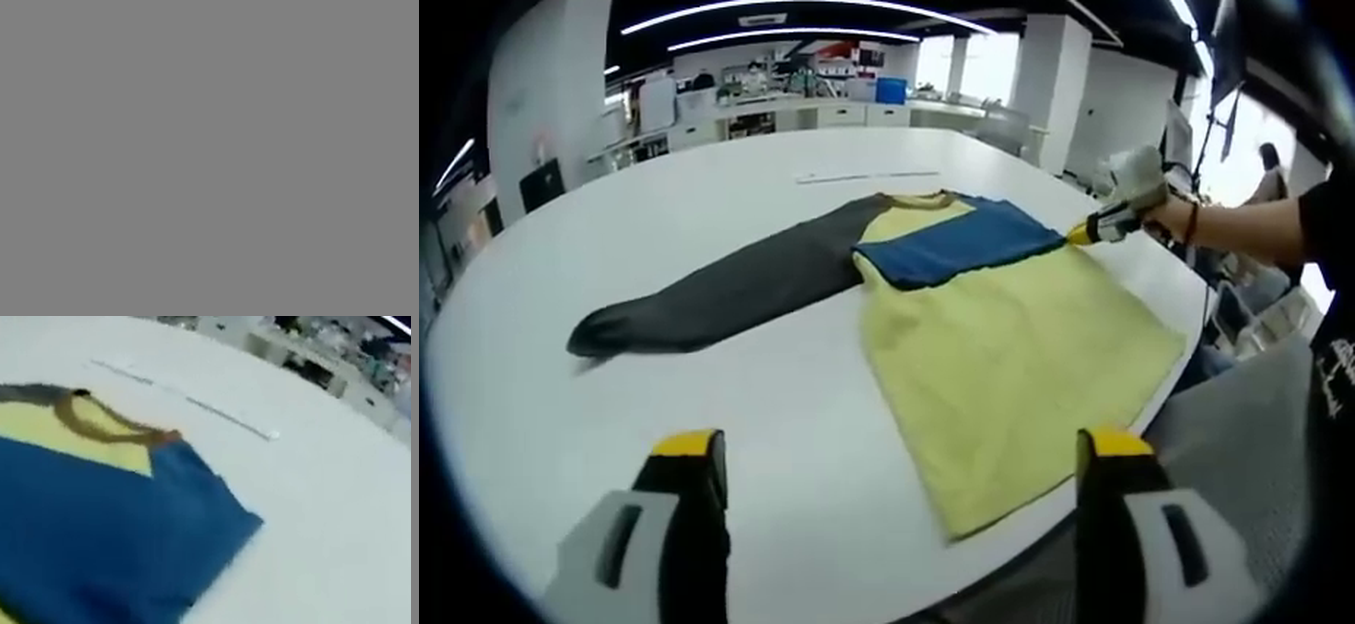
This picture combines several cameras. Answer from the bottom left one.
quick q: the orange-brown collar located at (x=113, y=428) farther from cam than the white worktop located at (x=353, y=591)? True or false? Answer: true
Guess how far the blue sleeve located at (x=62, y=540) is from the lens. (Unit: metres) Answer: About 0.149 m from the camera.
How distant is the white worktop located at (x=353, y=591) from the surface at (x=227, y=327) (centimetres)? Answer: Somewhere around 229.4 cm.
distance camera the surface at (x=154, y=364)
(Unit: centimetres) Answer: Estimated at 50.0 cm.
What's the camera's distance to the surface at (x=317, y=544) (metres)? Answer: Somewhere near 0.235 m.
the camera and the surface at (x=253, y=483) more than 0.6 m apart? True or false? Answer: false
